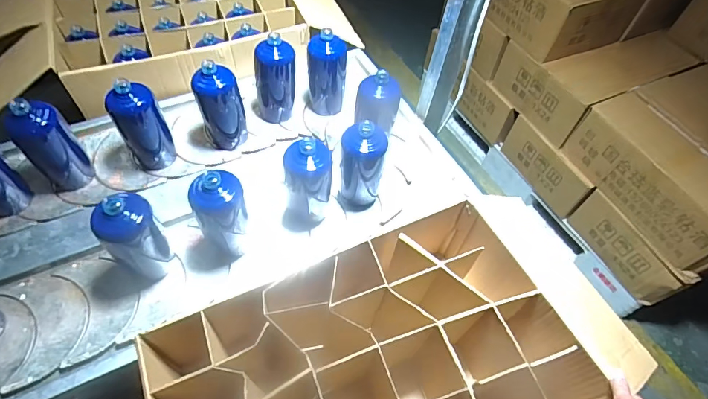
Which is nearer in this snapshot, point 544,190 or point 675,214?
point 675,214

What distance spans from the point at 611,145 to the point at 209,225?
3.854 feet

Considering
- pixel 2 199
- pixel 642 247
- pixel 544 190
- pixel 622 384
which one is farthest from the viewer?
pixel 544 190

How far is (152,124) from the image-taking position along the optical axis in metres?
0.78

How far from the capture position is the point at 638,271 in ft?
4.28

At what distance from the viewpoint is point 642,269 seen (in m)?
1.29

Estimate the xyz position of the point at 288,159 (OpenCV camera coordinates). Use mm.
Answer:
(-109, -66, 692)

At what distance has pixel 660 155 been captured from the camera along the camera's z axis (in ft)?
4.01

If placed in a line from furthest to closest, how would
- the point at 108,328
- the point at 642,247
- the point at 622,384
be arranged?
the point at 642,247 > the point at 108,328 > the point at 622,384

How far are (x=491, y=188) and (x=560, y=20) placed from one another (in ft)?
2.47

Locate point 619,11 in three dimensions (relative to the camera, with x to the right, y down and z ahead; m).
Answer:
(0.828, -0.587, 1.300)

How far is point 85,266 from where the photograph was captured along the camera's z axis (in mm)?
716

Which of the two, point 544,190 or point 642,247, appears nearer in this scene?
point 642,247

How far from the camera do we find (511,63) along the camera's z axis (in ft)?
4.77

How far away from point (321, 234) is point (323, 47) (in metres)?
0.38

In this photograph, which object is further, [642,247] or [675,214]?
[642,247]

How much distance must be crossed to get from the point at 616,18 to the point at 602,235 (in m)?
0.70

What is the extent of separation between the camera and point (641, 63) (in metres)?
1.40

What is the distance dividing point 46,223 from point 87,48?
1.343 ft

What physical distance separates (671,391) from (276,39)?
5.327 feet

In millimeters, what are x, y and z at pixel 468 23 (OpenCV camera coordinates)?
(210, -324, 767)

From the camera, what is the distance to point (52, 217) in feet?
2.50

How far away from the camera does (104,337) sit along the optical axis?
649mm
